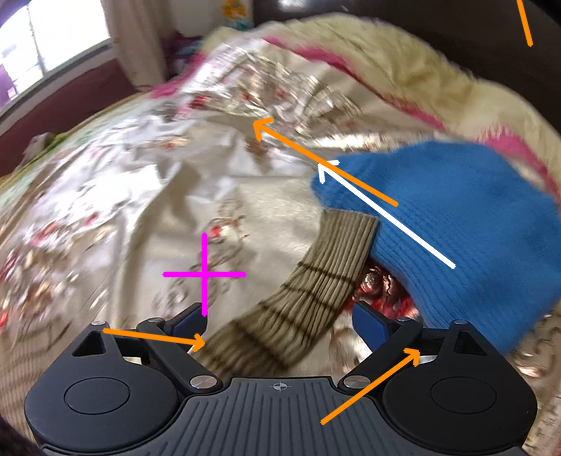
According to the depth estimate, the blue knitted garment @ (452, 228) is 6 inches from the camera.
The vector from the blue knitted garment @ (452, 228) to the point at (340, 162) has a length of 5 inches.
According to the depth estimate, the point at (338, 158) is 10 inches from the camera.
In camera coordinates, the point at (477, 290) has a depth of 5 inches.
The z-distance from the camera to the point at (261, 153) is 14 inches.
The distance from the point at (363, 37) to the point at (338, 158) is 12 inches.
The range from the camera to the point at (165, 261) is 9 inches.
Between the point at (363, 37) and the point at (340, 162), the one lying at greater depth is the point at (363, 37).
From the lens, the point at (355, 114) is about 14 inches away.
